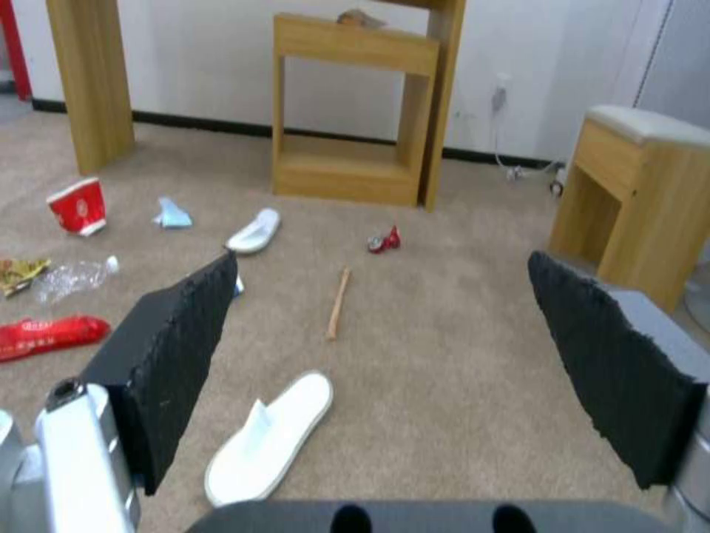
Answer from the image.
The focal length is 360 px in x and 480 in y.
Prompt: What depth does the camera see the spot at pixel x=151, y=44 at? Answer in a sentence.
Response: The range from the camera to the spot at pixel x=151, y=44 is 170.2 cm.

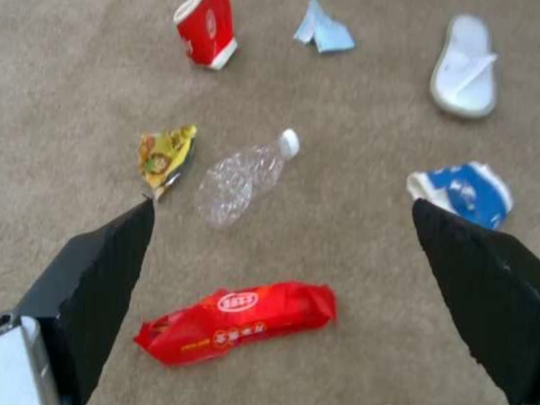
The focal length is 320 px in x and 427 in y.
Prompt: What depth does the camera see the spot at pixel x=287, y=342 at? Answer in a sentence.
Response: The range from the camera to the spot at pixel x=287, y=342 is 36.3 cm.

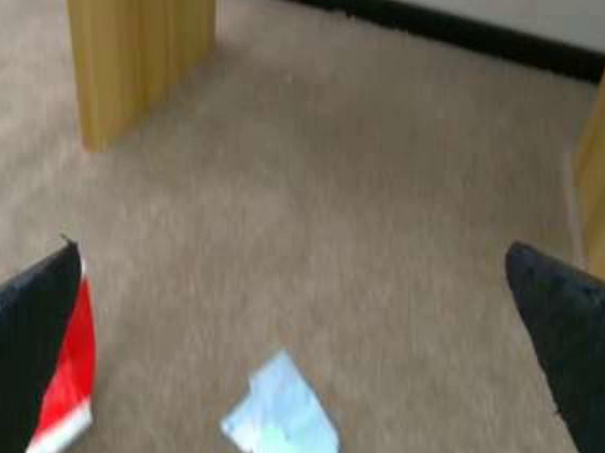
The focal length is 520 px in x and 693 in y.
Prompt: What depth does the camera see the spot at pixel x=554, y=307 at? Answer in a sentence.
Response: The range from the camera to the spot at pixel x=554, y=307 is 10.9 cm.

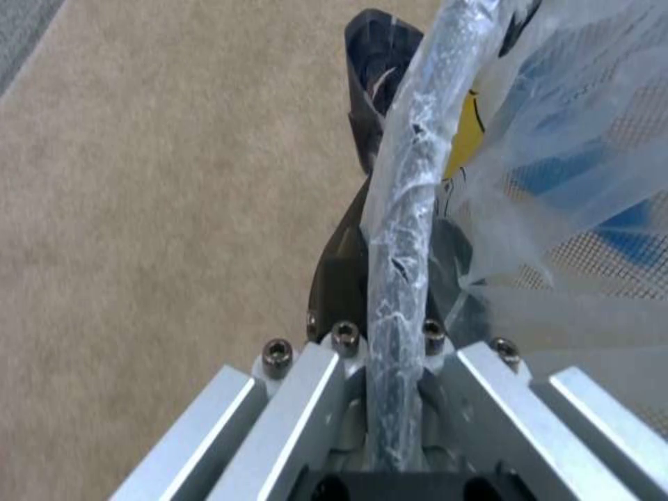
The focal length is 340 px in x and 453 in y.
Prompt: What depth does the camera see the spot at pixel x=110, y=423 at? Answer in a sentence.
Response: The range from the camera to the spot at pixel x=110, y=423 is 37.4 cm.

